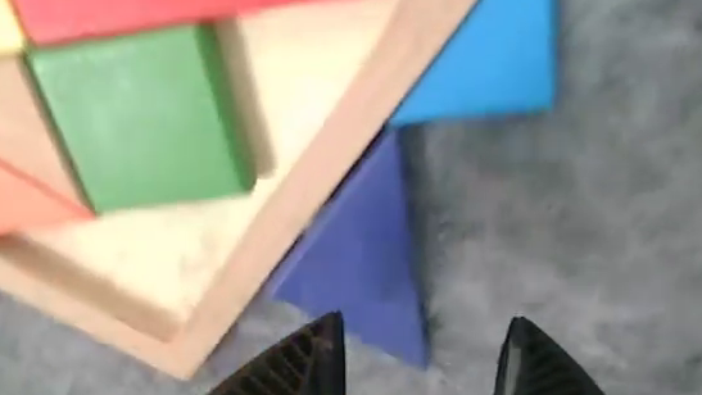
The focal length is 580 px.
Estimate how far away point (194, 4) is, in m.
0.104
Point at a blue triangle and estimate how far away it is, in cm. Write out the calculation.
Position in the image: (494, 68)
Edge pixels: (462, 23), (555, 89)
Apparent size = sqrt((555 - 462)**2 + (89 - 23)**2) = 114 px
True size ~ 2.2 cm
Depth = focal length * true size / apparent size = 580 * 2.2 / 114 = 11.2 cm
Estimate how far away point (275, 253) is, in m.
0.132
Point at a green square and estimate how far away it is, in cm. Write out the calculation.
Position in the image: (139, 103)
Edge pixels: (60, 134), (232, 105)
Apparent size = sqrt((232 - 60)**2 + (134 - 105)**2) = 174 px
True size ~ 3.5 cm
Depth = focal length * true size / apparent size = 580 * 3.5 / 174 = 11.7 cm
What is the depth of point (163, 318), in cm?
14.7
